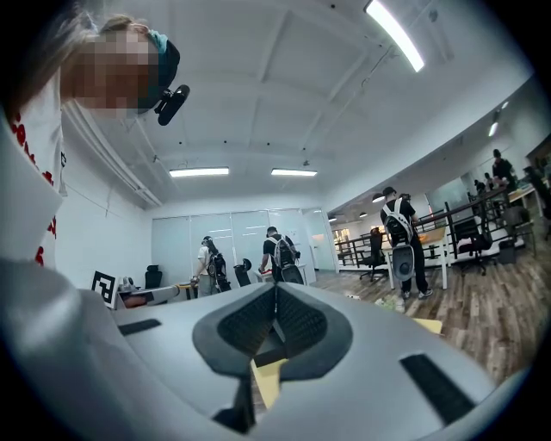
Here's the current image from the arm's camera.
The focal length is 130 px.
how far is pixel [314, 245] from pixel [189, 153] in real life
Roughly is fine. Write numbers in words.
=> Four hundred sixty-two centimetres
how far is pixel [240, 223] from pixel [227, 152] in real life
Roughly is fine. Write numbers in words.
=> One hundred eighty-three centimetres
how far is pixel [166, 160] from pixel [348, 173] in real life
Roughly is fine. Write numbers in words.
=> Four hundred eighty-nine centimetres
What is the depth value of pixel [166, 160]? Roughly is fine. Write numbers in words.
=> Two hundred fifty-one centimetres
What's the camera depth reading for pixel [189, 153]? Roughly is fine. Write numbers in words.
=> Two hundred fifty-three centimetres
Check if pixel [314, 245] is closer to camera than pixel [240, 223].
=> No
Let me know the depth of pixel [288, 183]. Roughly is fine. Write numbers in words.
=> Four hundred twenty-seven centimetres
